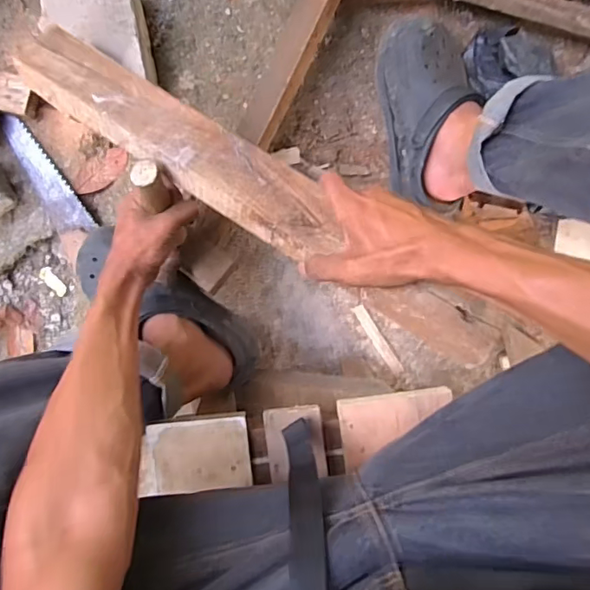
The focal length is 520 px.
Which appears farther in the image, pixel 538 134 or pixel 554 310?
pixel 538 134

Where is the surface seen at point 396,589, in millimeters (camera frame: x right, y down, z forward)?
(62, 188, 369)

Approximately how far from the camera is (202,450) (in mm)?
531

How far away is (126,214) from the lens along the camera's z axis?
49.8cm

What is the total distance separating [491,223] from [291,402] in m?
0.387

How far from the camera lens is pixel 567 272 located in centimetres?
33.9

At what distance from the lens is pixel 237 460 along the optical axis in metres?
0.535

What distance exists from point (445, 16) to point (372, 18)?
0.106 meters

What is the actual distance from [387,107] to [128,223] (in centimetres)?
40.8

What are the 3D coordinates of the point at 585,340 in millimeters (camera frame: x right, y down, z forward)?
(170, 23, 334)

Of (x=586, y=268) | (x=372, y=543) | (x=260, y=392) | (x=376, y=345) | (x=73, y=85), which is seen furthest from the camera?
(x=376, y=345)

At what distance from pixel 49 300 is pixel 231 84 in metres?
0.453

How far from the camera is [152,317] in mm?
605

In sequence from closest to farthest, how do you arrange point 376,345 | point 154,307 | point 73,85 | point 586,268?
point 586,268 → point 73,85 → point 154,307 → point 376,345

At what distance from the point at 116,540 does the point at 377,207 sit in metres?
0.301

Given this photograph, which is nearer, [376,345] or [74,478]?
[74,478]

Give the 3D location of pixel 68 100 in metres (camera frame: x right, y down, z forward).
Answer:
(-0.220, -0.189, 0.459)

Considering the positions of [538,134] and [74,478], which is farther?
[538,134]

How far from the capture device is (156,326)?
0.596 meters

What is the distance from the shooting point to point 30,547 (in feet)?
1.037

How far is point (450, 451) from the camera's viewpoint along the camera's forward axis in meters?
0.417

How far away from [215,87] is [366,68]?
0.228m

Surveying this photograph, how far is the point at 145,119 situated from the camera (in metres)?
0.447
